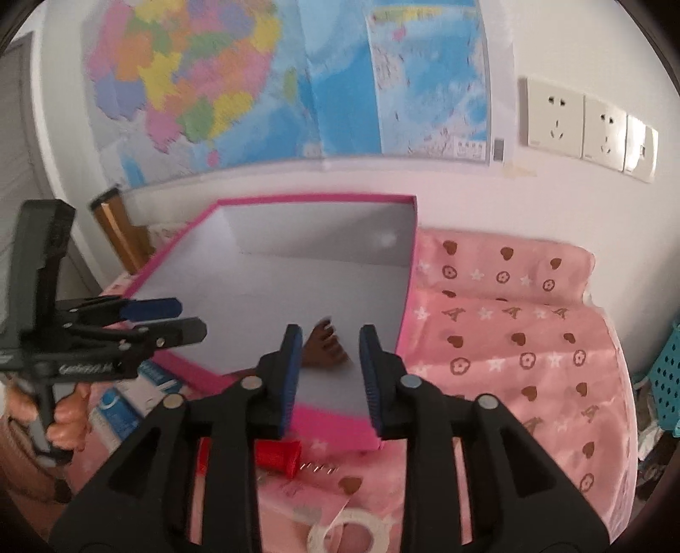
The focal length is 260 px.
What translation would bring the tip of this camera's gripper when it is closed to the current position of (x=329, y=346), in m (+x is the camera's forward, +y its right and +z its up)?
(0.116, -0.001, -0.040)

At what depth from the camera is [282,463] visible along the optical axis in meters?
0.155

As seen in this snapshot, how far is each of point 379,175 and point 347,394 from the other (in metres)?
0.252

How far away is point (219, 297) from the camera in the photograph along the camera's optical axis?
356 millimetres

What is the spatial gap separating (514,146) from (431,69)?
12.8 cm

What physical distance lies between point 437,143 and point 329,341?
0.247 m

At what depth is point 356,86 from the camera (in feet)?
0.810

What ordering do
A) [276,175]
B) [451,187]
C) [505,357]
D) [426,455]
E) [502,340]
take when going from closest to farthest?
[426,455], [505,357], [502,340], [451,187], [276,175]

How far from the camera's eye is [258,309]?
0.325 m

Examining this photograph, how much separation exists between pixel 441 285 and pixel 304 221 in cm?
20.0

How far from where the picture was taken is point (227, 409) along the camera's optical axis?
0.210 feet

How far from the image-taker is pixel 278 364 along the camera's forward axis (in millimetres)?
88

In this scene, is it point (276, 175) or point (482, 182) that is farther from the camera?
point (276, 175)

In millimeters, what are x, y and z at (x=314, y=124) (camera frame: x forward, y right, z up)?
(294, -19, 179)

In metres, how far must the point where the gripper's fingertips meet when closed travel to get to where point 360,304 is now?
0.178

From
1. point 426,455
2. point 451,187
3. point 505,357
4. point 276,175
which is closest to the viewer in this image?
point 426,455

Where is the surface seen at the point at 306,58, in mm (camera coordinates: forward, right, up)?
(239, -27, 249)

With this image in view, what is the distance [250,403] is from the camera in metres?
0.069

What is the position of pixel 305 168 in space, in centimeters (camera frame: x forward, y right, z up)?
(33.8, -3.3, 13.4)

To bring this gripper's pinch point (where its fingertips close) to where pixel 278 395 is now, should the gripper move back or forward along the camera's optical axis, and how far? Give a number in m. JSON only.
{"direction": "back", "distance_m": 0.056}

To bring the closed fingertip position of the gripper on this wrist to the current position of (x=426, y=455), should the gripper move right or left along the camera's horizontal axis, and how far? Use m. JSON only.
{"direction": "right", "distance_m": 0.022}

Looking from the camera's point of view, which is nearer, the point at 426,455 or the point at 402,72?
the point at 426,455

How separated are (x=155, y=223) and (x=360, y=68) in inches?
22.82

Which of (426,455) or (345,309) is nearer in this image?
(426,455)

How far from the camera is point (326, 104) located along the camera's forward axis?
0.892ft

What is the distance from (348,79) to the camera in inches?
9.60

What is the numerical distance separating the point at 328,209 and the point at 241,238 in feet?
0.546
